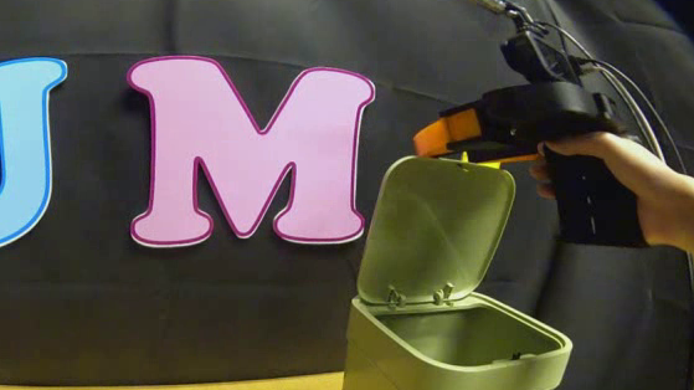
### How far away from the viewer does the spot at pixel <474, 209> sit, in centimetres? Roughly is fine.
45

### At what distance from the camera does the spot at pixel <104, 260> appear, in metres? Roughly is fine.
0.45

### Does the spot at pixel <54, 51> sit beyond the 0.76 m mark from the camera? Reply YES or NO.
NO

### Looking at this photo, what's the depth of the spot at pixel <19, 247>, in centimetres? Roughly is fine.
39

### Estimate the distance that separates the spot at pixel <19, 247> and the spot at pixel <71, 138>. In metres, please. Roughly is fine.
0.19

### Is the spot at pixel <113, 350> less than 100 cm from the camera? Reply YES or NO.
YES

